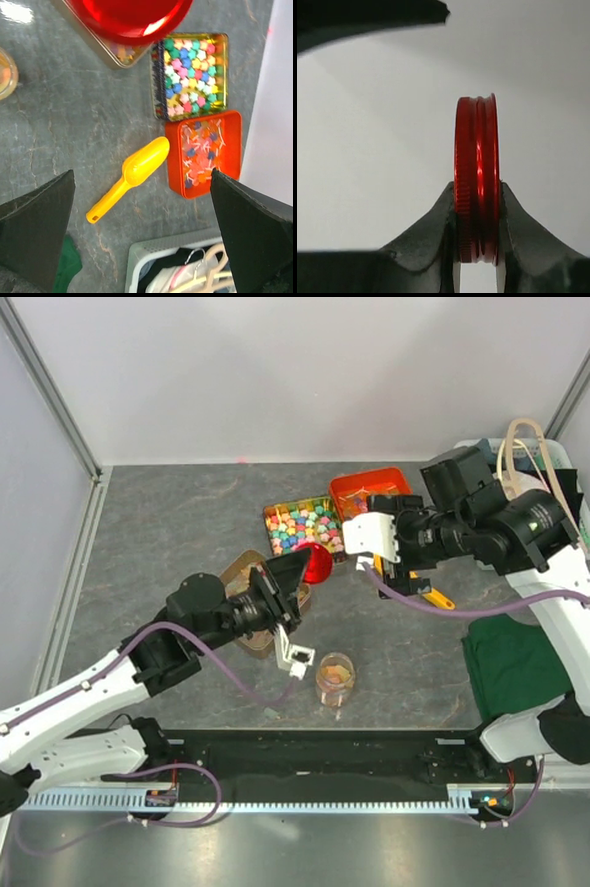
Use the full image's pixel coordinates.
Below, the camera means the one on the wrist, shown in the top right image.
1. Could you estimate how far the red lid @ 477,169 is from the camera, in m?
0.102 metres
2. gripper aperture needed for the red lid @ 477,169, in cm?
1.4 centimetres
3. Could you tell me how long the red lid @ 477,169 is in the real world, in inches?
2.2 inches
